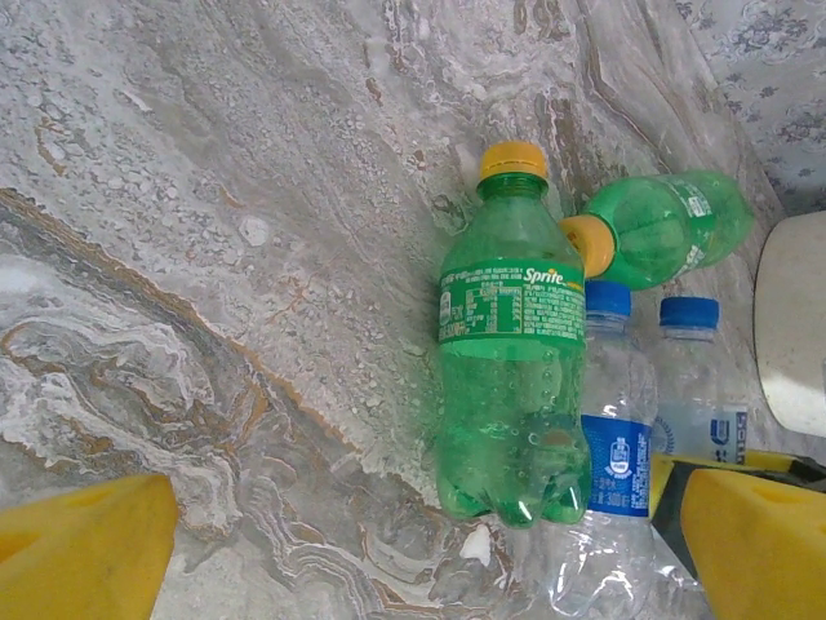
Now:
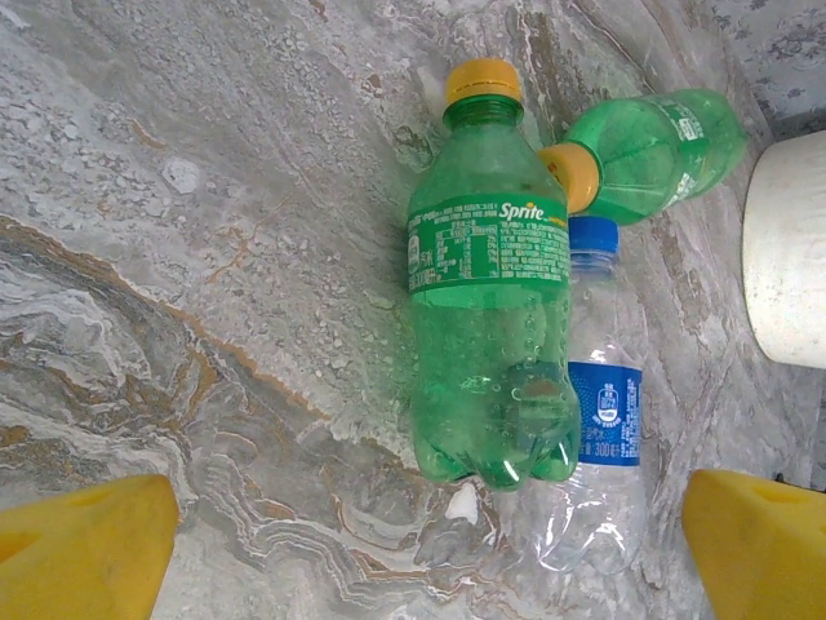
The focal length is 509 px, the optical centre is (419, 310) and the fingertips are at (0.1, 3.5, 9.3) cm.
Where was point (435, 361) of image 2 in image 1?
[458, 405]
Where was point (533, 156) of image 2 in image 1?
[555, 227]
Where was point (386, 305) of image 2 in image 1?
[417, 352]
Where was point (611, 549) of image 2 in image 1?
[620, 597]
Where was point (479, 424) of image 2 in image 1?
[497, 465]
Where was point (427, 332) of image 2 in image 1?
[453, 379]
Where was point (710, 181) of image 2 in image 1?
[718, 254]
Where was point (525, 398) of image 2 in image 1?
[541, 444]
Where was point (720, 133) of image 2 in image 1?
[727, 211]
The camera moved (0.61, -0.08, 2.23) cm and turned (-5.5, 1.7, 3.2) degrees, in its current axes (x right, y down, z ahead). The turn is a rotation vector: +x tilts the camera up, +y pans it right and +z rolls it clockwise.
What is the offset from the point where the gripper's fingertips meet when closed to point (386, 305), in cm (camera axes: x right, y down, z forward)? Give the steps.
Match in image 1: (417, 352)
Lens distortion: small
With the camera's turn undone = (417, 352) rotated by (5.5, -1.7, -3.2) degrees = (403, 304)
Shift in x = 403 − 386 = 17 px
Pixels from centre = 403 − 419 = -16 px
Depth = (focal length × move right − pixels from centre × move ahead) / shift = (509 × 0.61 − (-16) × 2.23) / 17 = (310.49 − (-35.68)) / 17 = 346.17 / 17 = 20.4 cm
Right of the camera = (x − centre x) × depth / focal length = (386 − 419) × 20.4 / 509 = -1.3 cm
Down from the camera = (y − centre y) × depth / focal length = (305 − 310) × 20.4 / 509 = -0.2 cm
Offset = (right, down, depth) − fingertips = (-1.3, -0.2, 20.4) − (0.1, 3.5, 9.3) = (-1.4, -3.7, 11.1) cm
Between the fingers? no
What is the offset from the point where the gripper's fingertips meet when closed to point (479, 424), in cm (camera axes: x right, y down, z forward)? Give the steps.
Match in image 1: (497, 465)
Lens distortion: small, but the point shifts too little to triangulate reliably
Depth ≈ 16.8 cm
Right of the camera = (x − centre x) × depth / focal length = (479 − 419) × 16.8 / 509 = 2.0 cm
Down from the camera = (y − centre y) × depth / focal length = (424 − 310) × 16.8 / 509 = 3.8 cm
Offset = (right, down, depth) − fingertips = (2.0, 3.8, 16.8) − (0.1, 3.5, 9.3) = (1.9, 0.3, 7.5) cm
Between the fingers? no
